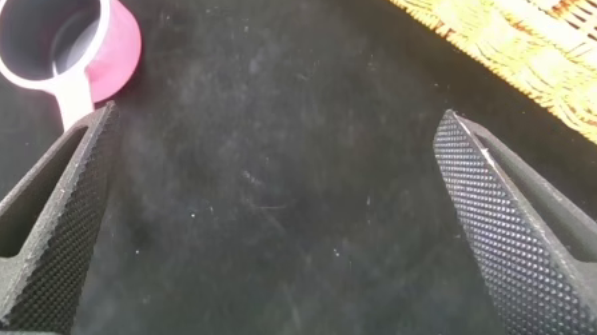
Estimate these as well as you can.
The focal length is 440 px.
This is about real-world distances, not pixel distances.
* **range pixel 132,275 to pixel 263,244:** 3.6 inches
* **closer: pixel 132,275 or pixel 589,90:** pixel 589,90
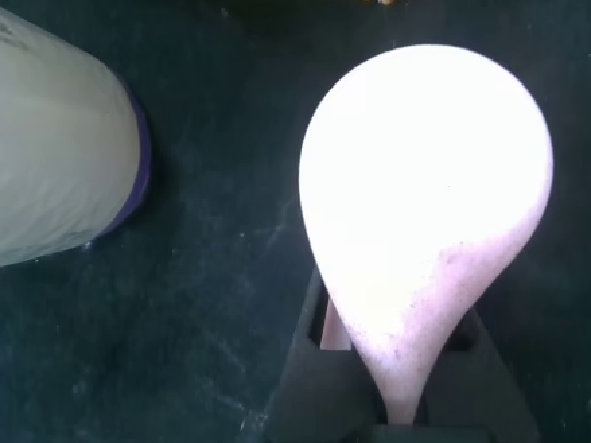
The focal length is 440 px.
* **range pixel 210,80 to pixel 444,158:** 3.3 inches
* **closer: pixel 444,158 or pixel 210,80:** pixel 444,158
